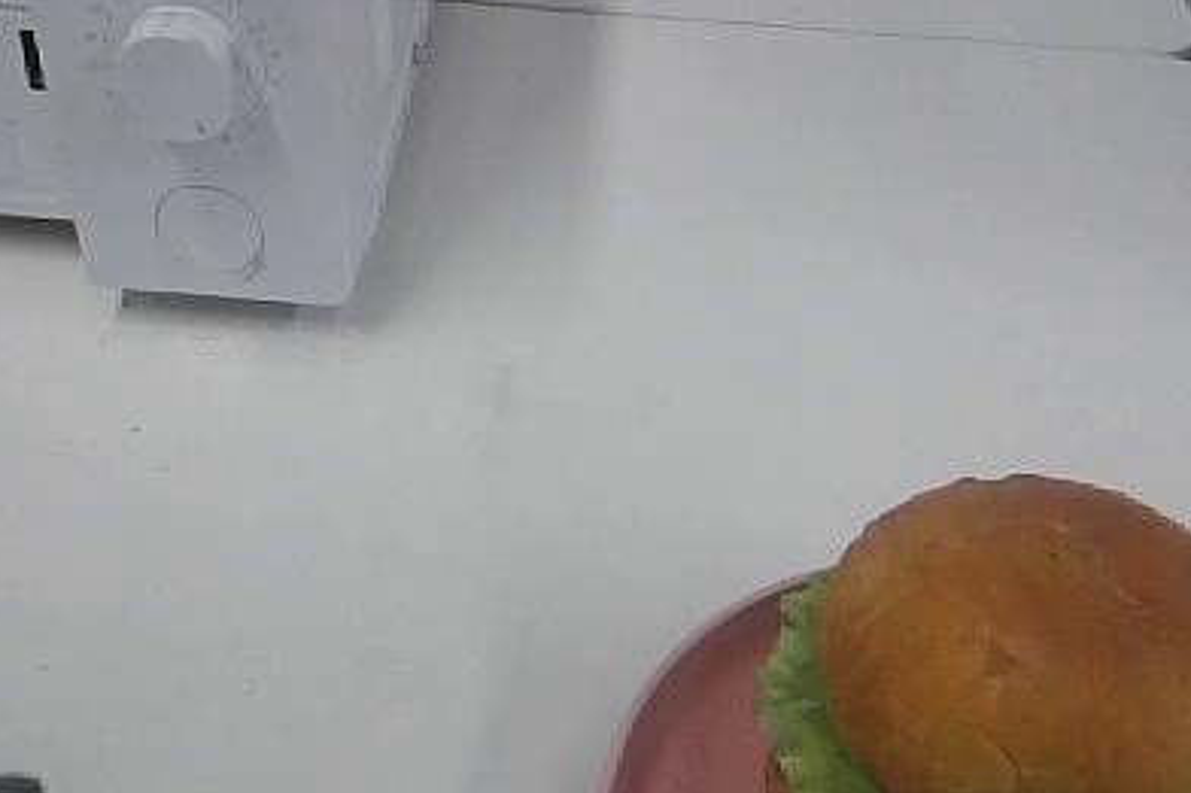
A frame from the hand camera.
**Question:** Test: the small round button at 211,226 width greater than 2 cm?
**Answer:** Yes

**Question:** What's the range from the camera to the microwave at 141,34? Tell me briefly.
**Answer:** The microwave at 141,34 sits 43.3 cm from the camera.

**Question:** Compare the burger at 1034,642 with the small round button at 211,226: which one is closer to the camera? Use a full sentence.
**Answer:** Between the burger at 1034,642 and the small round button at 211,226, the one that comes first in depth is the burger.

